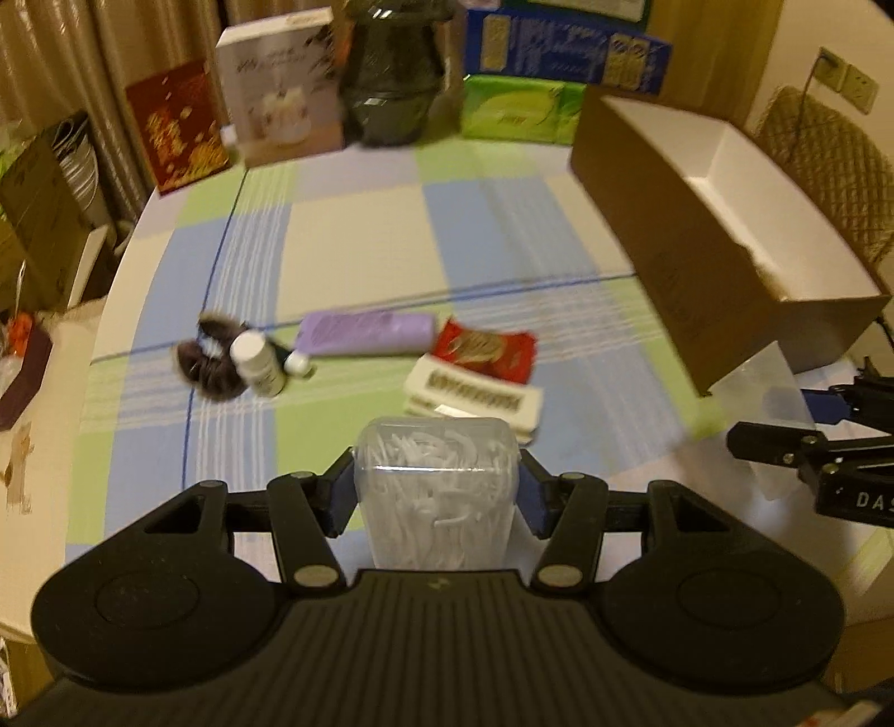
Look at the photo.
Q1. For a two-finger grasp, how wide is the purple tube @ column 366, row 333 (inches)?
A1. approximately 1.3 inches

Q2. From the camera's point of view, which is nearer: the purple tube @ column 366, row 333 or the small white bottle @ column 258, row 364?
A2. the small white bottle

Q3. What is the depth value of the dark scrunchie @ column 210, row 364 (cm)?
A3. approximately 26.6 centimeters

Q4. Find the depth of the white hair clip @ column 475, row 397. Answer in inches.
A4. approximately 10.2 inches

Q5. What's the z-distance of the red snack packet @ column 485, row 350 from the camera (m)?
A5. approximately 0.280 meters

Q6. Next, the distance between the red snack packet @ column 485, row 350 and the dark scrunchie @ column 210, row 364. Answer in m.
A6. approximately 0.196 meters

